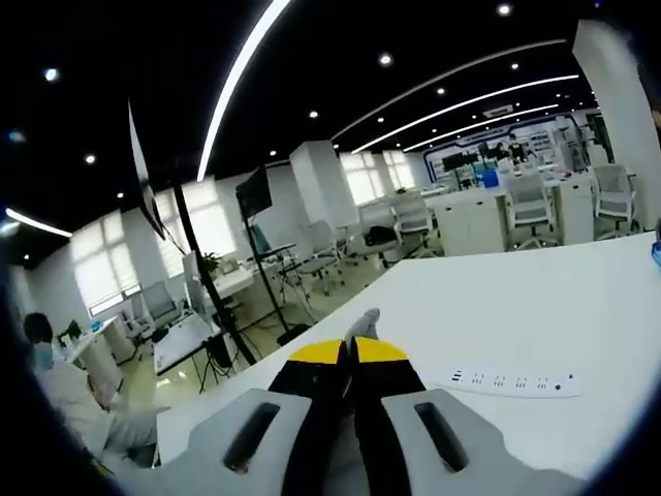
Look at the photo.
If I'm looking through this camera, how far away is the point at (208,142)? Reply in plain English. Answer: By my estimate, the point at (208,142) is 8.2 feet from the camera.
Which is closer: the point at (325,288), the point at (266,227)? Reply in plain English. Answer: Between the point at (325,288) and the point at (266,227), the one that comes first in depth is the point at (325,288).
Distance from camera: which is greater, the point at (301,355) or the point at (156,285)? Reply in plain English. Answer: Of the point at (301,355) and the point at (156,285), the more remote from the camera is the point at (156,285).
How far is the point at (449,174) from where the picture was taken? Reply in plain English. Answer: The z-distance from the camera to the point at (449,174) is 16.1 feet.
